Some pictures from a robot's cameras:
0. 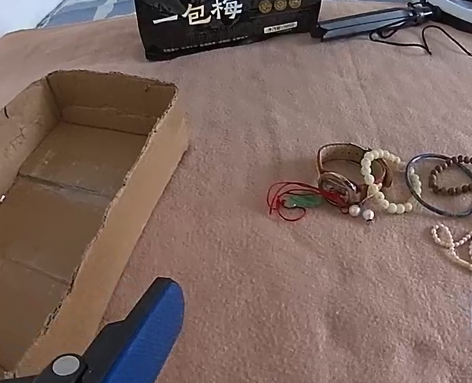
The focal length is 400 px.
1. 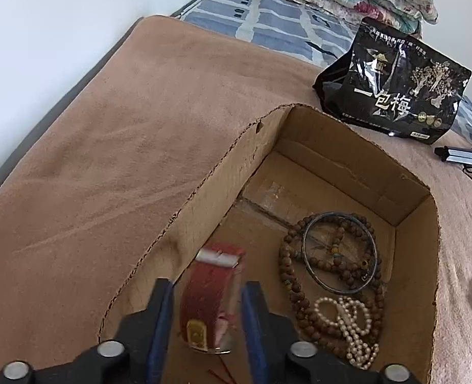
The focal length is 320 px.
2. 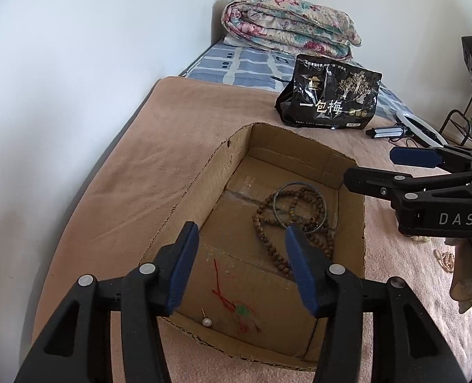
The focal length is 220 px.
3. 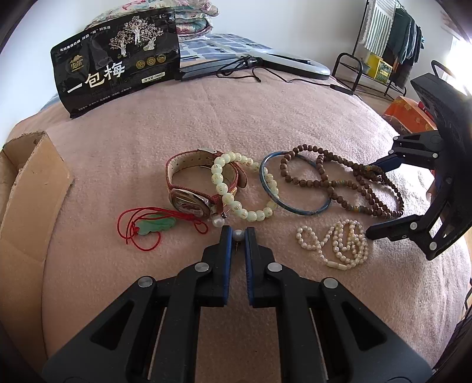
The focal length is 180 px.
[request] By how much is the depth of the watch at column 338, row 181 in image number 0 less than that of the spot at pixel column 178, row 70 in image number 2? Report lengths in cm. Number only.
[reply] 29.3
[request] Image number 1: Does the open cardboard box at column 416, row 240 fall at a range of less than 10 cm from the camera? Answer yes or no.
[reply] no
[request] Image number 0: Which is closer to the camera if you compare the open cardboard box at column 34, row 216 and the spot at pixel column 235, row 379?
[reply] spot at pixel column 235, row 379
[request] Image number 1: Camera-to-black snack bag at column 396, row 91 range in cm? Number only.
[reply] 38.7
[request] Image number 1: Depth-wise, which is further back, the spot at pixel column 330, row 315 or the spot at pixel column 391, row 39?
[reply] spot at pixel column 391, row 39
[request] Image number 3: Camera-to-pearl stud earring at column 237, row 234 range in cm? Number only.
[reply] 11.5
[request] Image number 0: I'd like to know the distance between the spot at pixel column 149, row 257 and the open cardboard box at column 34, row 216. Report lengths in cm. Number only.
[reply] 11.8
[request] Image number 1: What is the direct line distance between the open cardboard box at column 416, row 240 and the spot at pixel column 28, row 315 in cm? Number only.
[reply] 30.7
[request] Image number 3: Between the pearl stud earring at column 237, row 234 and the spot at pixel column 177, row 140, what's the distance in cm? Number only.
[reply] 11.8
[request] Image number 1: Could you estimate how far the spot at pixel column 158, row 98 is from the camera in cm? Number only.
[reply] 33.2
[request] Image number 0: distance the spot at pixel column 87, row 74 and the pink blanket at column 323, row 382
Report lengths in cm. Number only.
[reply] 31.9
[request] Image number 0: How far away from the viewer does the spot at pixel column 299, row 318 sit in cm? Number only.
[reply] 24.1
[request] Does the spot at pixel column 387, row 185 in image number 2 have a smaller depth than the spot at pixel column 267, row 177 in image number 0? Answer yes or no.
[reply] yes
